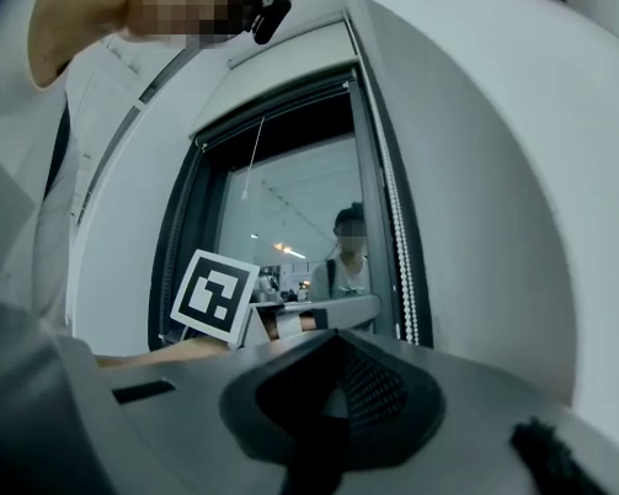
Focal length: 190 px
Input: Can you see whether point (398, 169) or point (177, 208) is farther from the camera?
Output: Point (177, 208).
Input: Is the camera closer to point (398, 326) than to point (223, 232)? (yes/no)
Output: Yes.
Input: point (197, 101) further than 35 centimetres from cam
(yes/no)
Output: Yes.
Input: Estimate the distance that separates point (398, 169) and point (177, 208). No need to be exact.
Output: About 74 centimetres.
